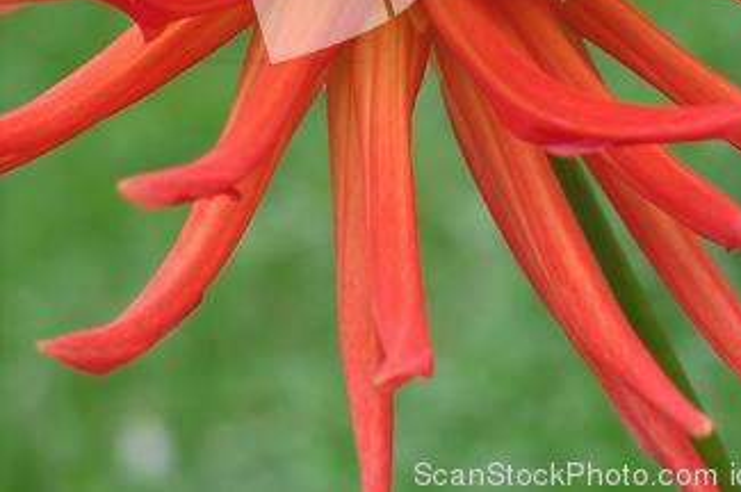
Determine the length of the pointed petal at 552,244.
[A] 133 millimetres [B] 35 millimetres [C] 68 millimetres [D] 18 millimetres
C
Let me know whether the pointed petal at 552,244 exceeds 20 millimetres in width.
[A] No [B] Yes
A
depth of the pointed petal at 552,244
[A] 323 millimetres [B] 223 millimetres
A
